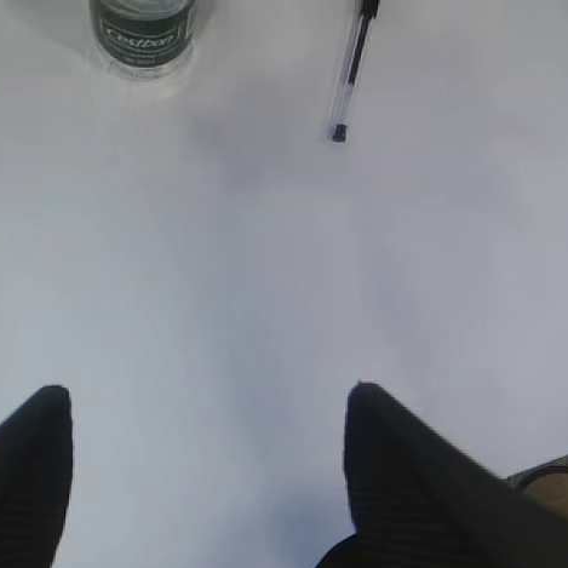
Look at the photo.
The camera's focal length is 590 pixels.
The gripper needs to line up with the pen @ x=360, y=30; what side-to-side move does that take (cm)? right by 9.9
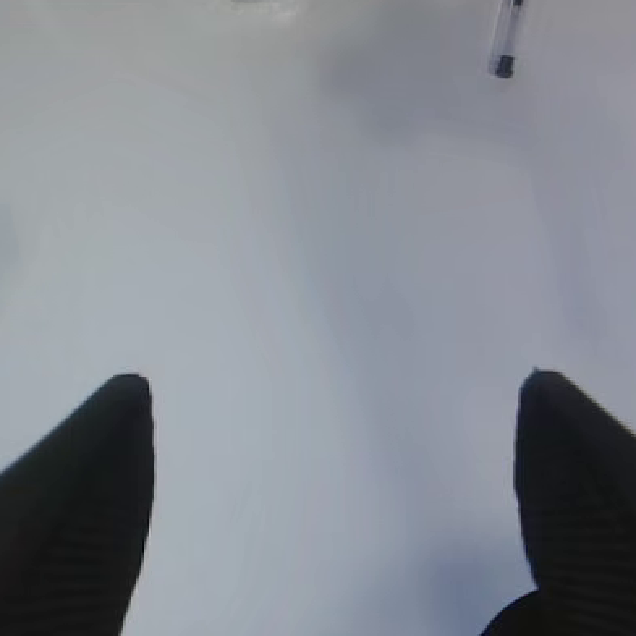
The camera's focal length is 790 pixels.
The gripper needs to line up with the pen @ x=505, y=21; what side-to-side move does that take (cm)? right by 8.6
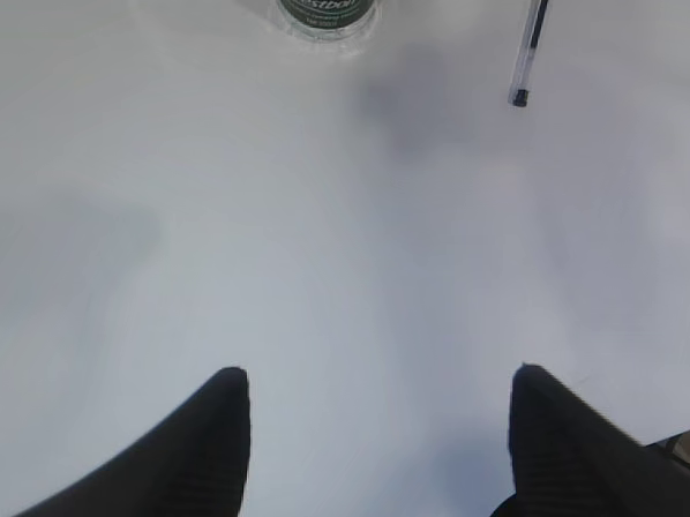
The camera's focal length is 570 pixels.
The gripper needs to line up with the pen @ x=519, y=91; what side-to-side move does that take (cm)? right by 9.0
